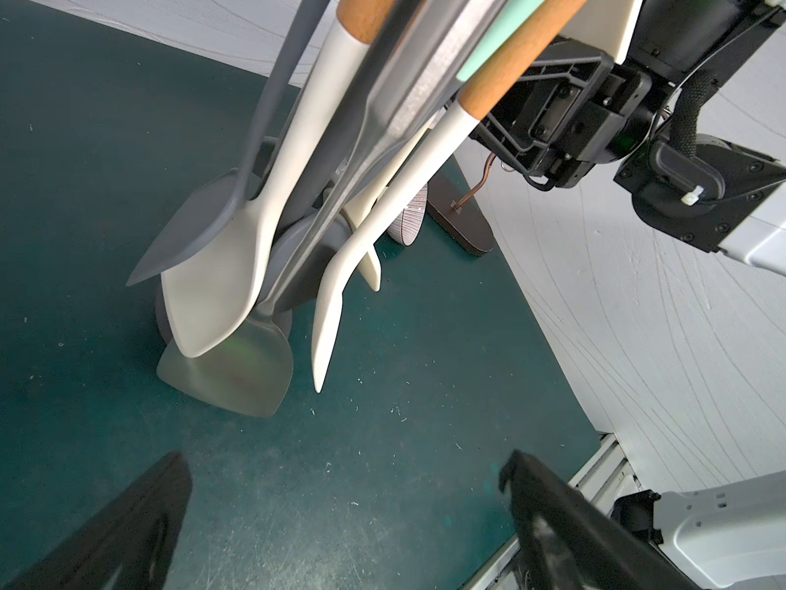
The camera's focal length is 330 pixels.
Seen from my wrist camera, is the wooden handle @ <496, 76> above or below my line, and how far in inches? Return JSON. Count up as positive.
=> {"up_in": 3.8}
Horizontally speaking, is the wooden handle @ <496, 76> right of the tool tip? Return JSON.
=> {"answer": true}
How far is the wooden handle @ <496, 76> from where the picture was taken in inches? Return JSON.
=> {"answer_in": 4.4}
